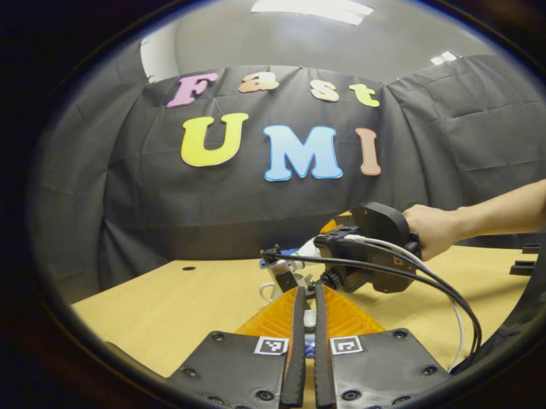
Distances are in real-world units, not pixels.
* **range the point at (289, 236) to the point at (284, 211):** 13 cm
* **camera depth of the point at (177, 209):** 82 cm
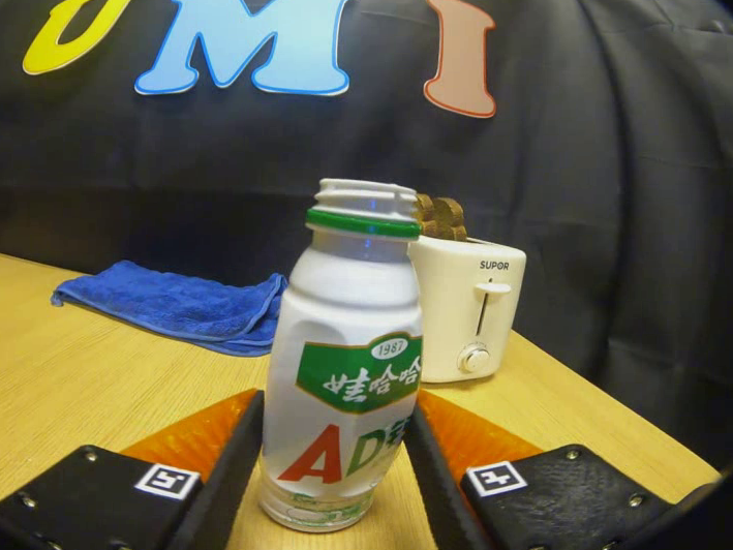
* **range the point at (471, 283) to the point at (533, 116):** 47 cm
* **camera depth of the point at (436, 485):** 8 cm
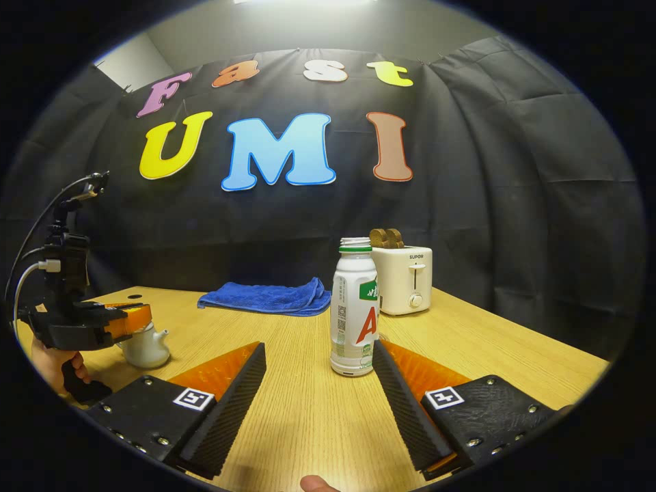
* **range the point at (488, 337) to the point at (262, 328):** 44 cm
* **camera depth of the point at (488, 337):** 29 cm
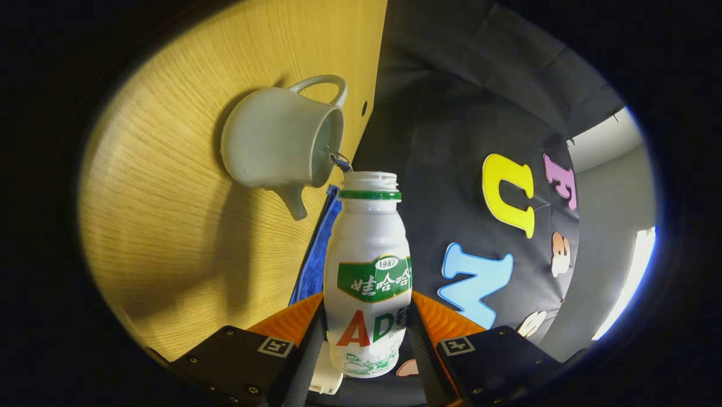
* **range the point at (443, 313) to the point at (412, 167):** 53 cm
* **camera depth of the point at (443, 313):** 9 cm
